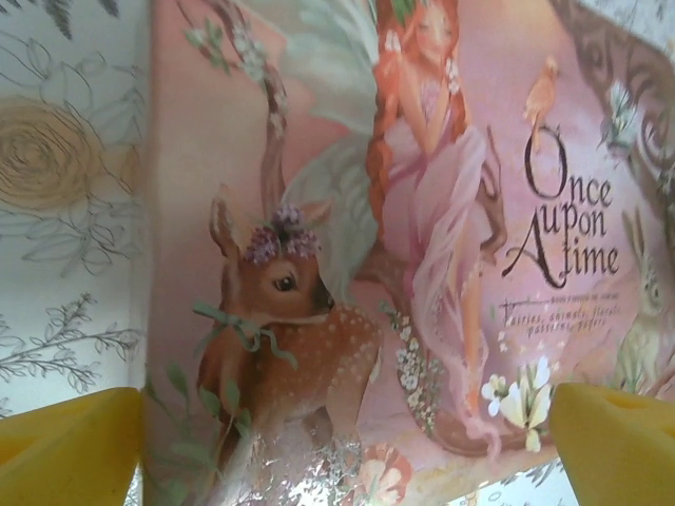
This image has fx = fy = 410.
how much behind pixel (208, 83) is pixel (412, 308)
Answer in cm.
2.5
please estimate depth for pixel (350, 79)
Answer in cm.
10.6
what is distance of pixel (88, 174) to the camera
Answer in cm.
15.0
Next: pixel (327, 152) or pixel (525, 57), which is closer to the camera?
pixel (327, 152)
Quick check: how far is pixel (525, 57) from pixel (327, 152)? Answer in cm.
9.6
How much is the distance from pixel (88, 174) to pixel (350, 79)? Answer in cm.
10.6
